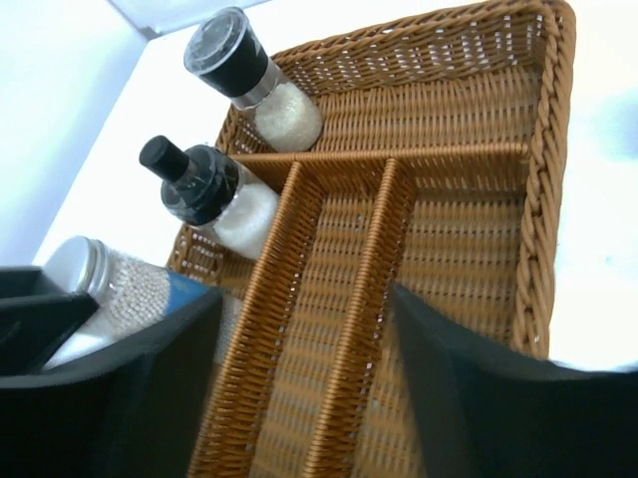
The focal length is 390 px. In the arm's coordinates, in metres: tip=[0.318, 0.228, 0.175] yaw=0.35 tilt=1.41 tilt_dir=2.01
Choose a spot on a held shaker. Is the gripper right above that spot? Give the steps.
Held shaker: pixel (100, 288)
Where the gripper would land: (420, 364)
Offset right in the picture ≈ -0.140 m
Offset up in the picture ≈ 0.031 m
Picture right, in the arm's axes = (cos(yaw), sin(yaw)) = (cos(0.35), sin(0.35)) = (0.939, 0.343)
Picture up, in the arm's axes = (-sin(yaw), cos(yaw)) = (-0.343, 0.939)
Move = offset right × picture right + offset up × picture up = -0.140 × (0.939, 0.343) + 0.031 × (-0.343, 0.939) = (-0.142, -0.019) m
Goal = tip + move = (0.318, 0.228) + (-0.142, -0.019) = (0.176, 0.209) m
Length of the move = √((-0.142)² + (-0.019)²) = 0.143 m
Lined up (within 0.02 m)? 0.143 ≥ 0.02, so no
